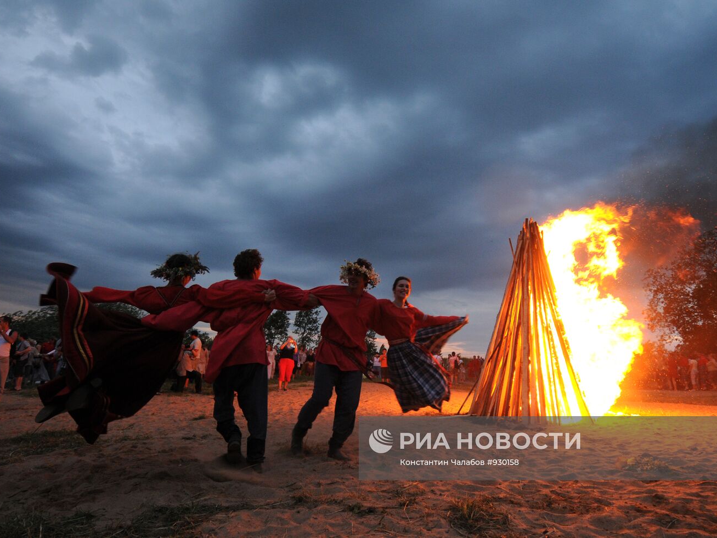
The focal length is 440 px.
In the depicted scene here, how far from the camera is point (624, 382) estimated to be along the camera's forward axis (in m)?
19.8

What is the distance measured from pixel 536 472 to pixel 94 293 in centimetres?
427

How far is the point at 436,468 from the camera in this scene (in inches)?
165

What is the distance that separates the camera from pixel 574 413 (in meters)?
6.63

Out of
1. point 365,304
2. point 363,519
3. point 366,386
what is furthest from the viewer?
point 366,386

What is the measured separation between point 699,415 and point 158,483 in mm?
9457

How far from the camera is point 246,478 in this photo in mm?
3632

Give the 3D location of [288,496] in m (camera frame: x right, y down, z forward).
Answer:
(-0.51, 1.68, 3.27)

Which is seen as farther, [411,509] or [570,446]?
[570,446]

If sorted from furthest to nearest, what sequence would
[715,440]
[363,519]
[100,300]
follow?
[715,440], [100,300], [363,519]

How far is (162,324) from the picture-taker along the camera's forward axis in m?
3.87

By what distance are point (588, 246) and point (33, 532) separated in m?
8.34

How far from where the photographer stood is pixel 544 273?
6.82 metres

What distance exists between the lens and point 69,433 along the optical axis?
5590mm

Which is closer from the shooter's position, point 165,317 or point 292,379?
point 165,317

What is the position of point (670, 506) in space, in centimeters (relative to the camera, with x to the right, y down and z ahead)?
(218, 166, 310)

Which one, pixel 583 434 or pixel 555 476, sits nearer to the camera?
pixel 555 476

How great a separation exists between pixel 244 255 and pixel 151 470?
207 centimetres

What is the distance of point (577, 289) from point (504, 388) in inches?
106

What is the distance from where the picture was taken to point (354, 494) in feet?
10.8

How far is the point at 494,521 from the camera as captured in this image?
109 inches

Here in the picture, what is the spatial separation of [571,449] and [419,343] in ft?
6.86

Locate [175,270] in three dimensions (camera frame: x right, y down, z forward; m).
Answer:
(-1.78, 0.02, 4.32)
